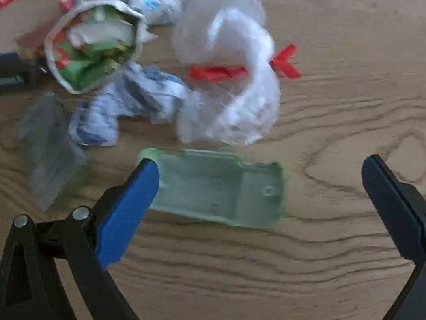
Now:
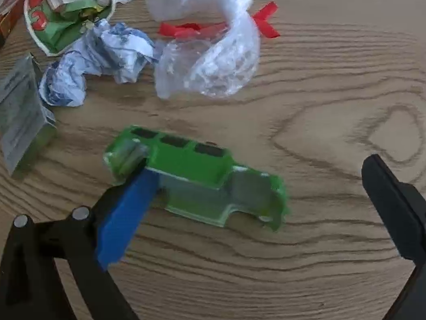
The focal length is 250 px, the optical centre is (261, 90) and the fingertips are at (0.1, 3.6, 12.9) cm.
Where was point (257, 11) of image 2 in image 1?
[279, 53]
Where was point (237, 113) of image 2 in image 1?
[272, 149]
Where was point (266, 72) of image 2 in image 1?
[293, 110]
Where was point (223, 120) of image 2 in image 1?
[259, 156]
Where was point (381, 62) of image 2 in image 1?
[390, 93]
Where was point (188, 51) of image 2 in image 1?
[213, 100]
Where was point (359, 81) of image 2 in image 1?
[373, 113]
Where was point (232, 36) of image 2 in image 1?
[254, 88]
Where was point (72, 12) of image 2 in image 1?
[96, 51]
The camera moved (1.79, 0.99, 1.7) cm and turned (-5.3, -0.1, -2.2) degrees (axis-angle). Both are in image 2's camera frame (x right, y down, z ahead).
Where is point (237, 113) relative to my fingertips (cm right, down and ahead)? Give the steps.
Match in image 1: (272, 149)
Lens distortion: small
Without the rotation = (272, 149) rotated by (5.3, 0.1, 2.2) degrees = (270, 125)
Disparity in x = 270 - 237 = 33 px
Pixels from centre = 270 - 261 = 9 px
Depth = (focal length * move right - pixels from centre * move ahead) / disparity = (250 * 1.79 - 9 * 1.7) / 33 = (447.5 - 15.3) / 33 = 432.2 / 33 = 13.1 cm
Right of the camera = (x - centre x) * depth / focal length = (237 - 261) * 13.1 / 250 = -1.3 cm
Down from the camera = (y - centre y) * depth / focal length = (113 - 90) * 13.1 / 250 = 1.2 cm
Offset = (right, down, depth) - fingertips = (-1.3, 1.2, 13.1) - (0.1, 3.6, 12.9) = (-1.4, -2.4, 0.2) cm
If I closed now, would that point be between the fingertips? no
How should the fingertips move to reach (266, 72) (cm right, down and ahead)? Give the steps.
Match in image 1: (293, 110)
Lens distortion: small
Without the rotation = (293, 110) rotated by (5.3, 0.1, 2.2) degrees = (293, 88)
Disparity in x = 293 - 266 = 27 px
Pixels from centre = 293 - 261 = 32 px
Depth = (focal length * move right - pixels from centre * move ahead) / disparity = (250 * 1.79 - 32 * 1.7) / 27 = (447.5 - 54.4) / 27 = 393.1 / 27 = 14.6 cm
Right of the camera = (x - centre x) * depth / focal length = (266 - 261) * 14.6 / 250 = 0.3 cm
Down from the camera = (y - centre y) * depth / focal length = (72 - 90) * 14.6 / 250 = -1.1 cm
Offset = (right, down, depth) - fingertips = (0.3, -1.1, 14.6) - (0.1, 3.6, 12.9) = (0.2, -4.7, 1.7) cm
If I closed now, would that point be between the fingertips? no
